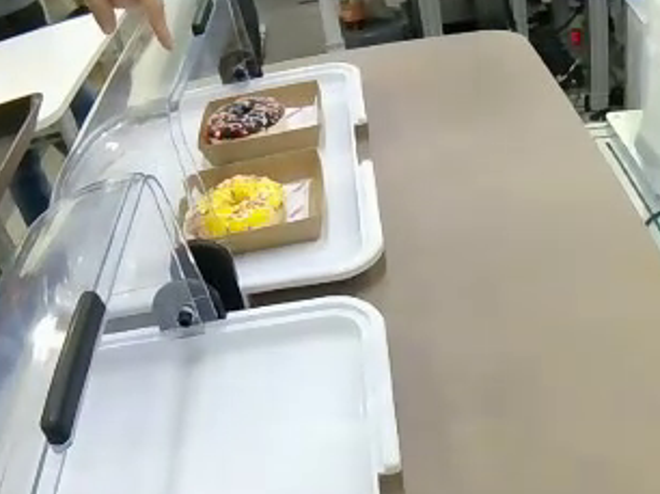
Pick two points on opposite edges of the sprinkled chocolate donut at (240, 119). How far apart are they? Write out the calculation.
Real size ≈ 8.7 cm
Edge pixels: (207, 126), (280, 108)
Size in pixels = √((280 - 207)² + (126 - 108)²) = 75 px
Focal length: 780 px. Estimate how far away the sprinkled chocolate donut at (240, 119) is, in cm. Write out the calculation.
Depth = focal length × real size / size in pixels = 780 × 8.7 / 75 = 90.5 cm
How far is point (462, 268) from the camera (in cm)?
66.7
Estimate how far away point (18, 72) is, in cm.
133.4
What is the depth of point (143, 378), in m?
0.620
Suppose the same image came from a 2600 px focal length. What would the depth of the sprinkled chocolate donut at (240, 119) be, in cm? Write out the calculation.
Depth = focal length × real size / size in pixels = 2600 × 8.7 / 75 = 301.6 cm
